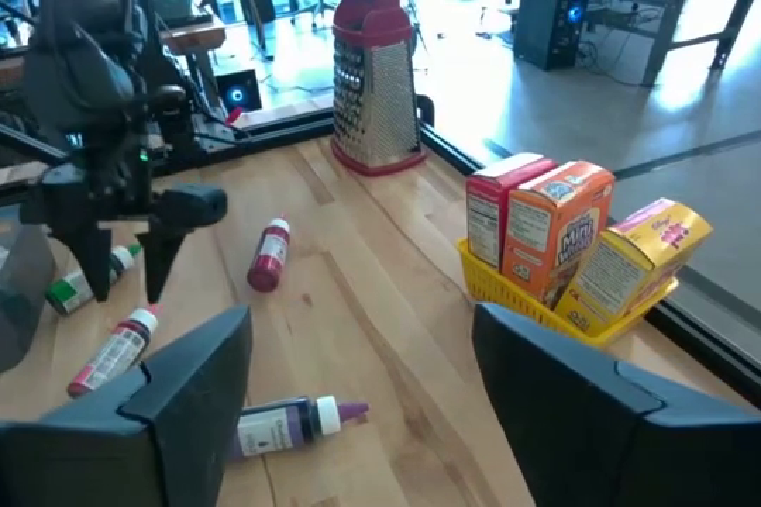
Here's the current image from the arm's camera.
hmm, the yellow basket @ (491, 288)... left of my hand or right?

right

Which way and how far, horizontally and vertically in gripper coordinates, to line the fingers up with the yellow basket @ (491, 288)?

right by 137 mm, down by 126 mm

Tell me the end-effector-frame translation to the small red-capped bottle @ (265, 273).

left by 78 mm, down by 137 mm, forward by 344 mm

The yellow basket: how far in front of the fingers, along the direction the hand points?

287 mm

